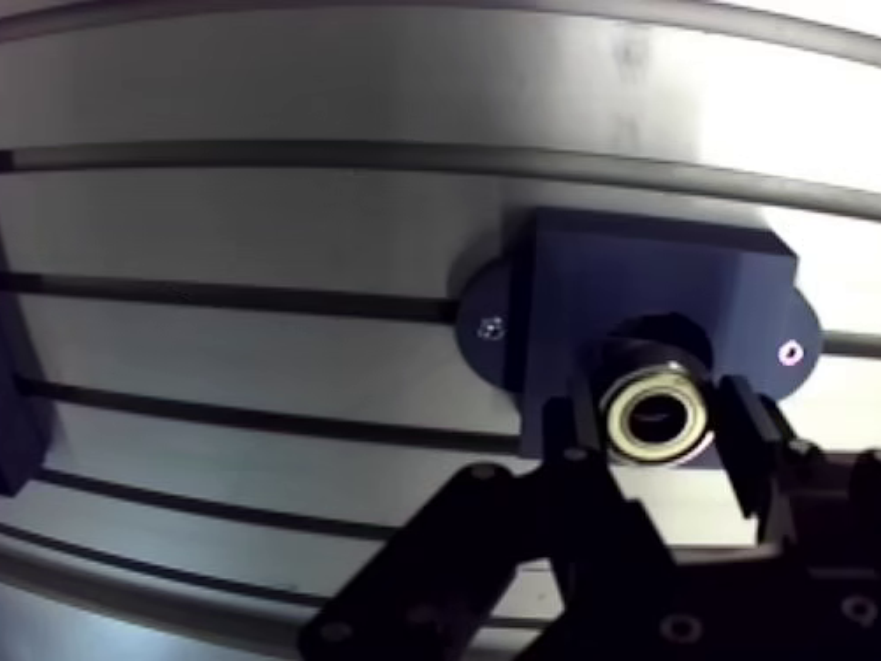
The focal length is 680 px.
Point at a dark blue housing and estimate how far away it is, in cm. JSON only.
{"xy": [651, 282], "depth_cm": 18.3}
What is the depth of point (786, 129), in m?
0.187
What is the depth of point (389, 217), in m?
0.201
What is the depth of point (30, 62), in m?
0.173
